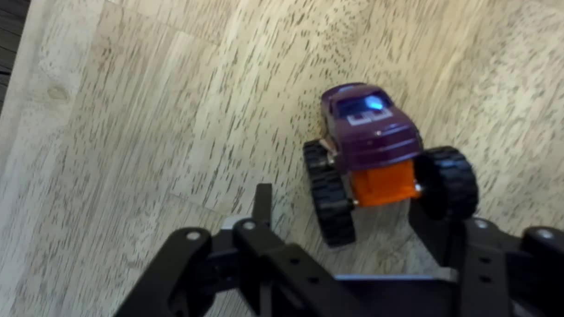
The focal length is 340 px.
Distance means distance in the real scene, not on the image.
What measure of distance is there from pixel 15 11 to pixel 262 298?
4.739ft

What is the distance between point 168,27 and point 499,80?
16.4 cm

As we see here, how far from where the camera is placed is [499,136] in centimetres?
16.5

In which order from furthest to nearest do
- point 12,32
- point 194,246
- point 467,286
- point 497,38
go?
point 12,32 → point 497,38 → point 194,246 → point 467,286

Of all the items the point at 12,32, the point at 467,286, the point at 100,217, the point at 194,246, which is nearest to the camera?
the point at 467,286

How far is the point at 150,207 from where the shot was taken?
0.184 meters

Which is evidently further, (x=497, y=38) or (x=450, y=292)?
(x=497, y=38)

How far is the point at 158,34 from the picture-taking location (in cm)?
17.3

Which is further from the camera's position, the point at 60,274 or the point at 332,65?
the point at 60,274

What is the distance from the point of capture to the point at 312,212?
17.8 cm

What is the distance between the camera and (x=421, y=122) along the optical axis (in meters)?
0.167

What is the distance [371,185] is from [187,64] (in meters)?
0.110

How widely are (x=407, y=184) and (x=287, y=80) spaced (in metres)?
0.078

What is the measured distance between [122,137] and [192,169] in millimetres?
41

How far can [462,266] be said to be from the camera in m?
0.091

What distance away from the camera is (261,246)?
10.7cm

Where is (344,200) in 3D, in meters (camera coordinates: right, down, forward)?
(0.025, 0.017, 0.135)

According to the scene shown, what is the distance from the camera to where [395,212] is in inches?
6.84

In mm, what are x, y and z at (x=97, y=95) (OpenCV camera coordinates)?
(-97, -33, 179)

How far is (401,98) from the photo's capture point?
0.548ft

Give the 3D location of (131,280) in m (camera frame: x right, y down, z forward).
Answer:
(-0.085, 0.069, 0.191)

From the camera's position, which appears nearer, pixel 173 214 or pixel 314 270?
pixel 314 270

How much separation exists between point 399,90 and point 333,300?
4.74 inches
